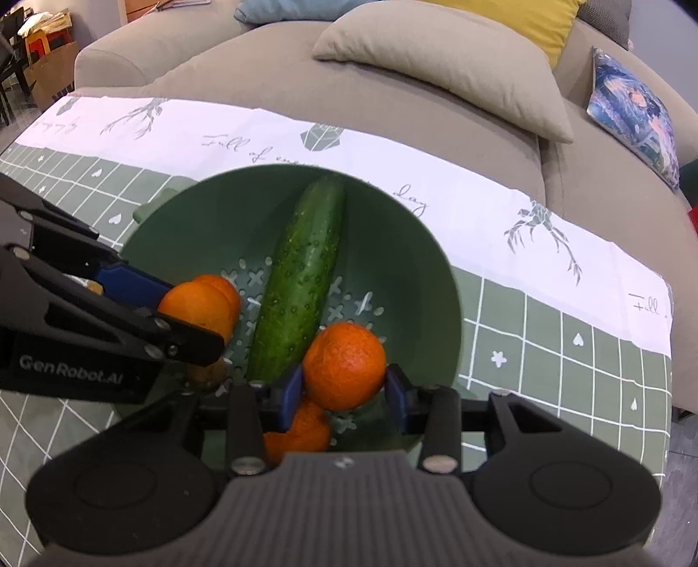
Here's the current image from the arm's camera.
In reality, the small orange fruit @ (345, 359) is 37 millimeters wide.
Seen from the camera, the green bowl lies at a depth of 225 millimeters.
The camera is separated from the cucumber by 184 millimeters.
